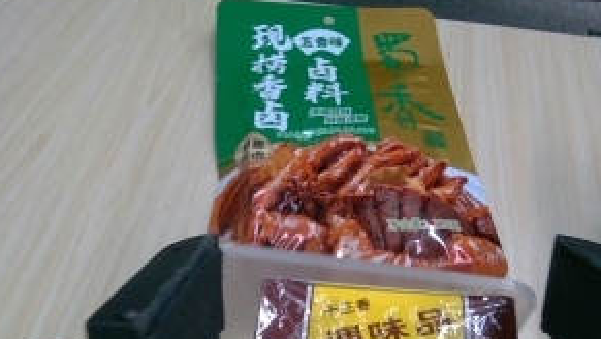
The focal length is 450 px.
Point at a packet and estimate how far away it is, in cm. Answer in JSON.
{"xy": [352, 187], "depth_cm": 26.2}
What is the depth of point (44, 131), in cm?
28.9
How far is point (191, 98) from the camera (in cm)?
30.8
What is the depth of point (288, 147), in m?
0.28
